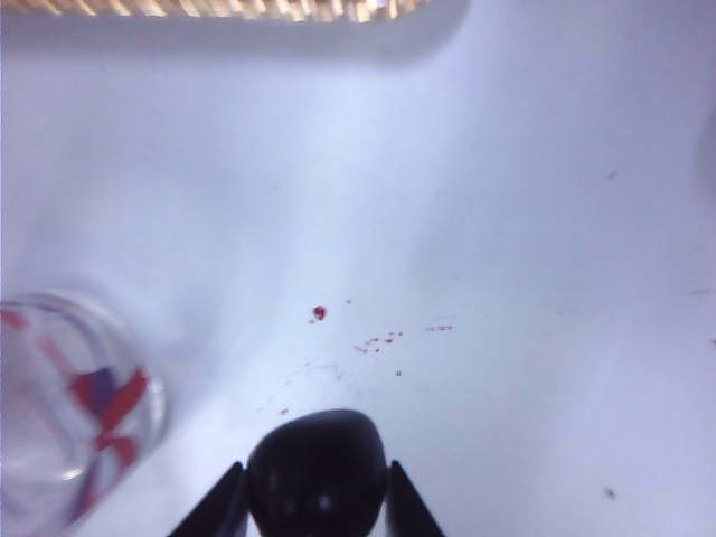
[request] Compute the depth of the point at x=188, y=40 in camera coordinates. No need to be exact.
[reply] It's about 6 in away.
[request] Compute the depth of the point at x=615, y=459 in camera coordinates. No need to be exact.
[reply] It's about 6 in away.
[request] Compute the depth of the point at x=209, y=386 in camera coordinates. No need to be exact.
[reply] It's about 7 in away.
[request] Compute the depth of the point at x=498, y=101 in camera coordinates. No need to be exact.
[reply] It's about 6 in away.
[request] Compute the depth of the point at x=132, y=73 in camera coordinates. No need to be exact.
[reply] It's about 6 in away.
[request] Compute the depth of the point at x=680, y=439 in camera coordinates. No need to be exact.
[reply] It's about 6 in away.
